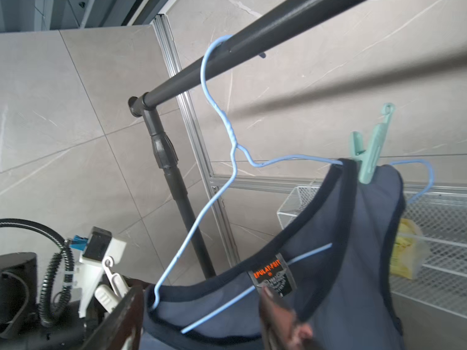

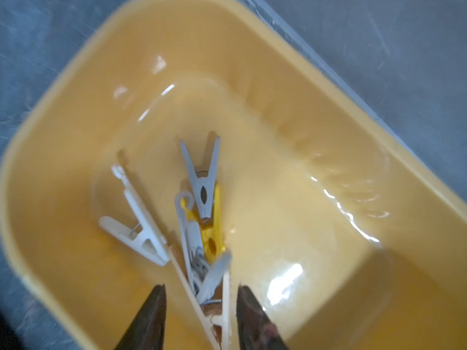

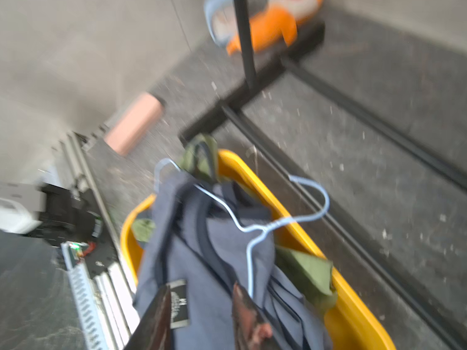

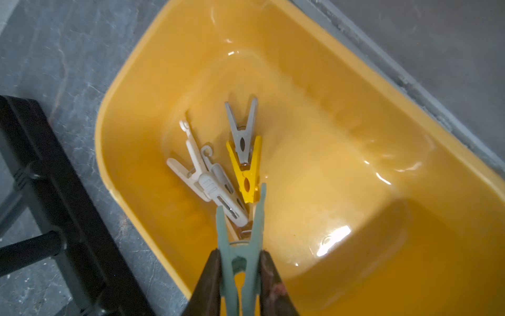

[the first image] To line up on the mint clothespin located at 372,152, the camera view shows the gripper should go up.
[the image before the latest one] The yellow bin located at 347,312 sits 26.3 cm from the camera.
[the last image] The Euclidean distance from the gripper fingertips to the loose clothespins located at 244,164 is 7.9 cm.
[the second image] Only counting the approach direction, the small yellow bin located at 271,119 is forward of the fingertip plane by 8.6 cm.
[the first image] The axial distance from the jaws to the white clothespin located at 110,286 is 10.1 cm.
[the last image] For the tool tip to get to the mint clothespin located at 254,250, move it 0.5 cm to the right, 0.5 cm up and 0.1 cm forward.
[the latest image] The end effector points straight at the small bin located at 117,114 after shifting 10.1 cm to the left and 5.4 cm up.
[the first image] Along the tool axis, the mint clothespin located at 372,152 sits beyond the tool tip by 14.0 cm.
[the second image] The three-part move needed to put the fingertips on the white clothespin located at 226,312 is 1.5 cm to the right, 5.8 cm down and 2.9 cm forward.
